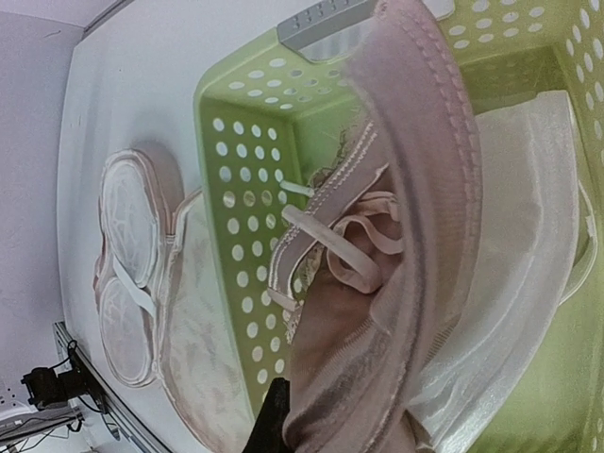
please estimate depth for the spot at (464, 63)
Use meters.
0.156

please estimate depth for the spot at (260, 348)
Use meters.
0.175

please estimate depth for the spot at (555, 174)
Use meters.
0.103

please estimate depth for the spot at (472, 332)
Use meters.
0.102

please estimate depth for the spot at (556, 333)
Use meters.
0.139

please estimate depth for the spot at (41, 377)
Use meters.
0.478

